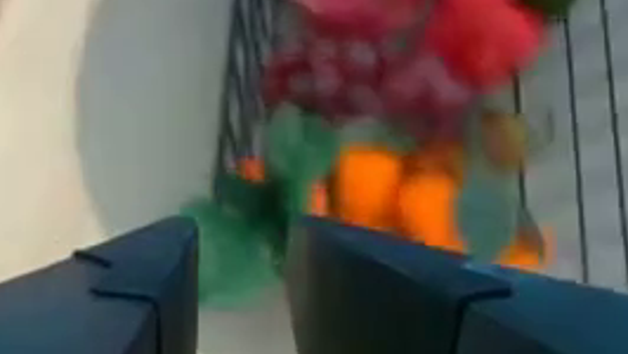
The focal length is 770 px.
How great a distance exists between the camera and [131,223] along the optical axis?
16.47 inches

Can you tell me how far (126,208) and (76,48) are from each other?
107 mm

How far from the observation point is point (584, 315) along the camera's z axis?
0.207 feet

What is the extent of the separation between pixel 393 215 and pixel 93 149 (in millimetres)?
171

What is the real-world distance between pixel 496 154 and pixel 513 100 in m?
0.066

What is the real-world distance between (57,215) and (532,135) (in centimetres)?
28.6

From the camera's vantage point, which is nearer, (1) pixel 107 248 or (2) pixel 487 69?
(1) pixel 107 248

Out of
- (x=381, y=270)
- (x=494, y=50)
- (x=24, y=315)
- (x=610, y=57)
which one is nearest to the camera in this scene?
(x=24, y=315)

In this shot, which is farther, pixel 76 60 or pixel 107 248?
pixel 76 60

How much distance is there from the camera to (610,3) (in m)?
0.539

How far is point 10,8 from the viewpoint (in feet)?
1.461

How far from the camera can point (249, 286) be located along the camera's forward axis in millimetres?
259

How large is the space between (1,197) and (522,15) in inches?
11.92

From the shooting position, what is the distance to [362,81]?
0.402 meters

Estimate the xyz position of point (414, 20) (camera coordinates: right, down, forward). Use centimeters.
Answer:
(5.5, -9.0, 44.7)

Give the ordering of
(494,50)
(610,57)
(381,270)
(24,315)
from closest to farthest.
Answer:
(24,315)
(381,270)
(494,50)
(610,57)

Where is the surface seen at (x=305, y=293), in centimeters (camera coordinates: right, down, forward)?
(-0.1, 1.3, 9.0)

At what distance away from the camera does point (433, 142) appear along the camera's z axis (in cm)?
39.8

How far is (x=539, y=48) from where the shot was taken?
0.516 metres

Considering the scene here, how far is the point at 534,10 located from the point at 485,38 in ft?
0.187

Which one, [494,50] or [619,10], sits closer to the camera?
[494,50]

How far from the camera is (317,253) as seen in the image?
9.5 centimetres

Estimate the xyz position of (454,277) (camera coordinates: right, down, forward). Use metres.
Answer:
(0.012, 0.009, 0.073)
